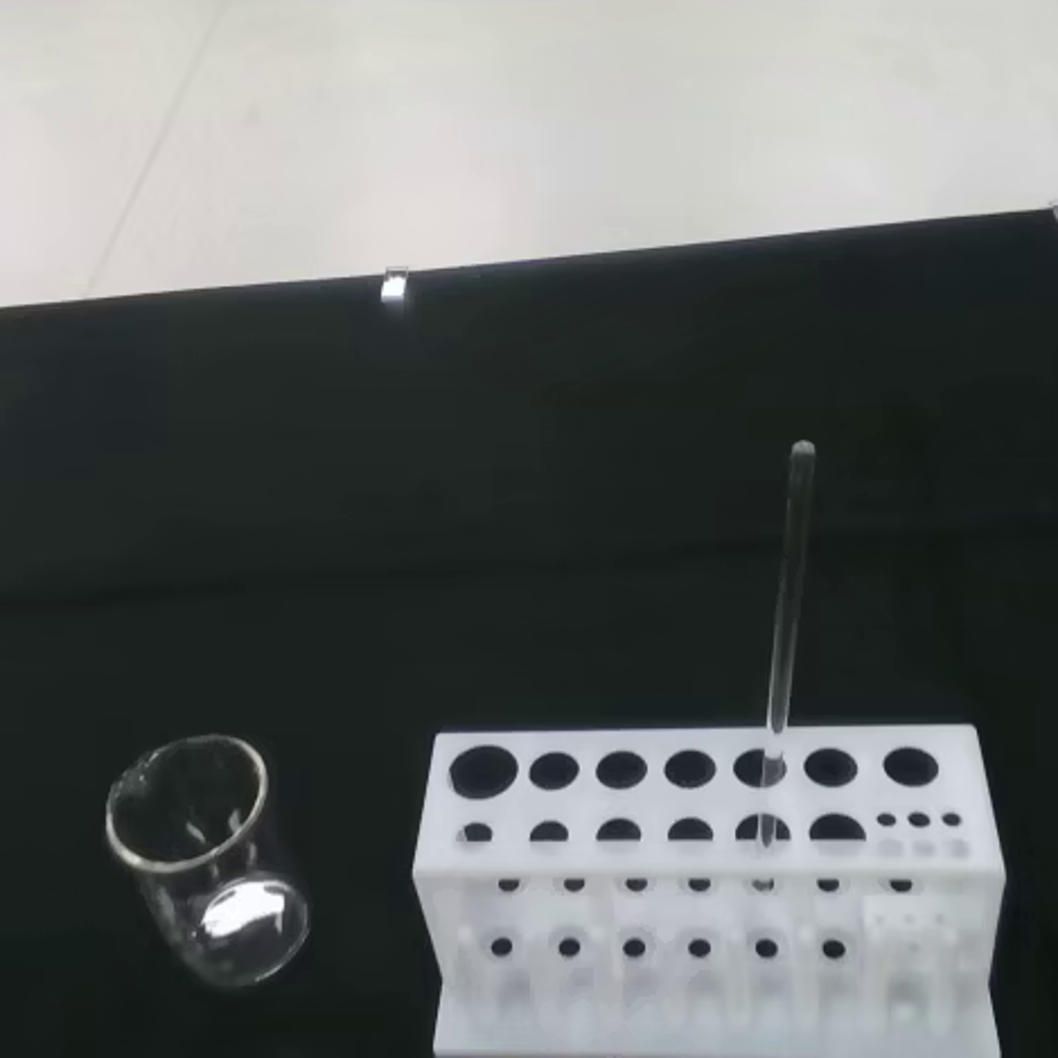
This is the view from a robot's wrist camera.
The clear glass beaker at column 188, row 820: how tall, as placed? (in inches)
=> 3.9 inches
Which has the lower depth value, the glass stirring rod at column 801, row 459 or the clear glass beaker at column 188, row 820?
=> The glass stirring rod
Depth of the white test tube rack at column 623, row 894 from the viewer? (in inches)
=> 21.7 inches
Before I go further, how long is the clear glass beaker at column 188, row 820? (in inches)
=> 4.5 inches
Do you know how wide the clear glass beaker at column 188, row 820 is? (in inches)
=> 2.3 inches
